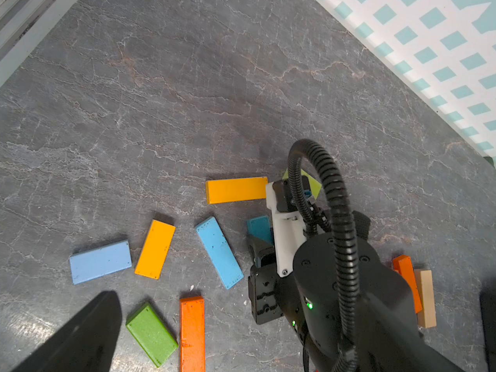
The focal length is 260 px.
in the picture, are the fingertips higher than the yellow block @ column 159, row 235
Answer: No.
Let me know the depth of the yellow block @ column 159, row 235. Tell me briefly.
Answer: Maybe 31.8 cm.
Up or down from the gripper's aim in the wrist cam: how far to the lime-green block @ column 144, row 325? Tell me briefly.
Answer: It's 20.5 cm down.
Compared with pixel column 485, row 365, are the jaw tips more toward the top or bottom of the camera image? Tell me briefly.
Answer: The jaw tips are nearer the top of the camera image than pixel column 485, row 365.
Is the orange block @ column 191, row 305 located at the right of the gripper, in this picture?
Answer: no
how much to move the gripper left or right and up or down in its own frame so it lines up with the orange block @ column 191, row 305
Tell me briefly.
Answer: Shift 5.4 cm to the left and 20.6 cm down.
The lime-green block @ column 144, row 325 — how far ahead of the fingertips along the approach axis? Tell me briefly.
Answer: 12.5 cm from the fingertips.
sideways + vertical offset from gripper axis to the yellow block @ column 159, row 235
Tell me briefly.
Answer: Shift 9.1 cm to the left and 13.3 cm down.
